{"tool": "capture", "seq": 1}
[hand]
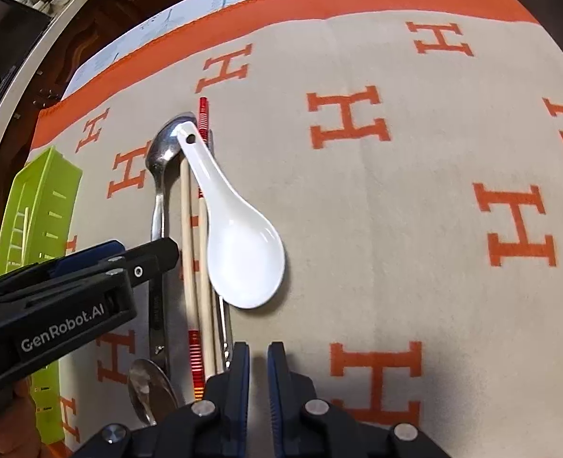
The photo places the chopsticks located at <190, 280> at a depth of 16.0 cm.
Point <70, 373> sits 18.1 cm from the camera.
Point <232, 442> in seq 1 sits 6.1 cm from the camera.
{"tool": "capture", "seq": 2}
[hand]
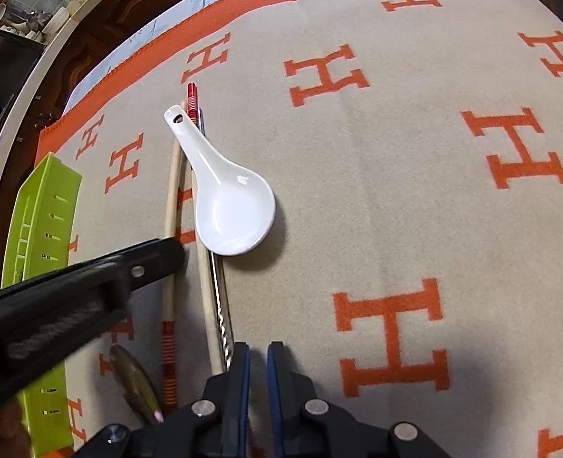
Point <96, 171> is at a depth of 24.1 cm.
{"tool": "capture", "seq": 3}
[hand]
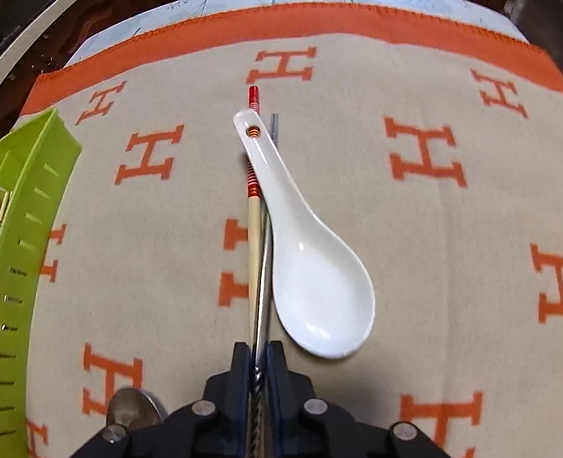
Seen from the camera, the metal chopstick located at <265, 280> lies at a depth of 13.1 cm.
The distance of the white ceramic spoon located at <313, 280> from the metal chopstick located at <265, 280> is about 2.3 cm.
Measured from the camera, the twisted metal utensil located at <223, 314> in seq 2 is 13.3 cm away.
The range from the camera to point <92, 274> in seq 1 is 9.4 cm.
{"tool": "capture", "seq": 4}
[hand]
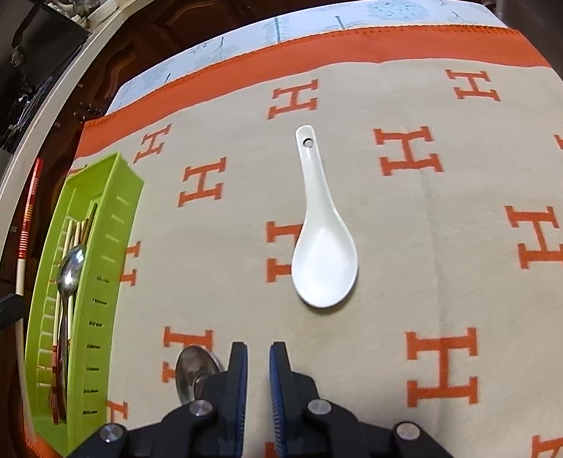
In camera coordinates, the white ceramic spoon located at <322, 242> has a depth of 18.2 cm.
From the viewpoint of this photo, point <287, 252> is 19.7 cm away.
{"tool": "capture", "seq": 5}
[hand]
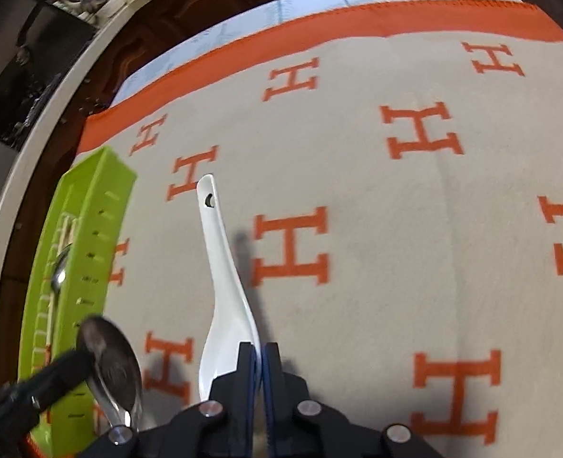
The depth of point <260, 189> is 19.0 cm.
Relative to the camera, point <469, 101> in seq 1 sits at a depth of 14.3 cm.
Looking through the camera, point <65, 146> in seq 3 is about 18.2 cm away.
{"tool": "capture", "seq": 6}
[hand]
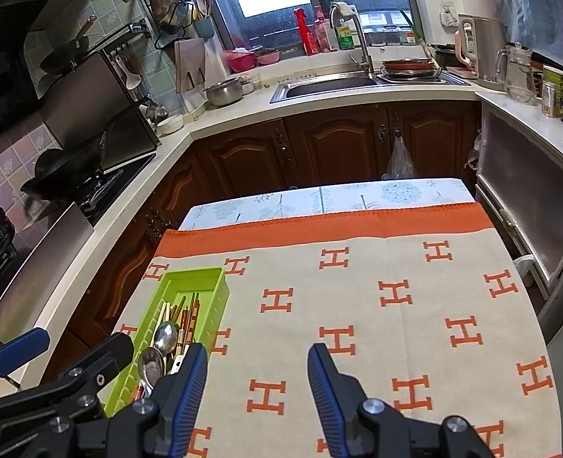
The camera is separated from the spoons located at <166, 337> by 38.9 cm.
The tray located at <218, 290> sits 41.4 cm from the camera.
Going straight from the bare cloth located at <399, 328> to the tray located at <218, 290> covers 26.1 cm.
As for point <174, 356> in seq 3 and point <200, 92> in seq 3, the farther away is point <200, 92> in seq 3.
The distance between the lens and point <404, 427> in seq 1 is 6.3 cm.
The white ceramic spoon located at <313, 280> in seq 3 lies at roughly 12.3 cm from the camera.
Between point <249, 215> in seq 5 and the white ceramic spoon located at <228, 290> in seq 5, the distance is 6.3 cm.
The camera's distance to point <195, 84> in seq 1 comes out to 22.1 cm.
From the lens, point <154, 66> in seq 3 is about 22.7 cm away.
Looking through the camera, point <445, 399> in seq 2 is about 8.7 cm away.
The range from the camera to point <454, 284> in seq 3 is 12.1 cm.
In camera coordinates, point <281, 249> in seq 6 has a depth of 51.2 cm.
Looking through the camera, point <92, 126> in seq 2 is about 28.3 cm away.
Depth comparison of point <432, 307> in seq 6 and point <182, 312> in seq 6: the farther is point <182, 312> in seq 6.
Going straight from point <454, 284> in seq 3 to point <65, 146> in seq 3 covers 28.0 cm.
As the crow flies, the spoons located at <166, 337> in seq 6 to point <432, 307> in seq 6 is 38.8 cm.
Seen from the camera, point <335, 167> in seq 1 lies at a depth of 15.7 cm.
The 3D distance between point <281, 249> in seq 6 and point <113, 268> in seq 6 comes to 39.6 cm.
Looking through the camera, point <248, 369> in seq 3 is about 9.7 cm away.
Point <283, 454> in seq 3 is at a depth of 5.9 cm.
